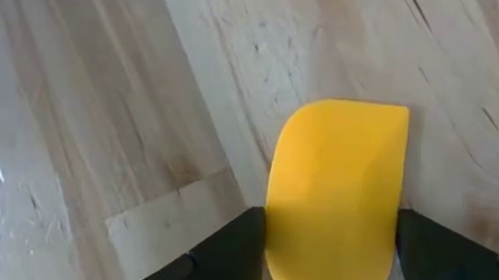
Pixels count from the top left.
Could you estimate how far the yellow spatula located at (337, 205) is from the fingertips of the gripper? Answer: 0.7 inches
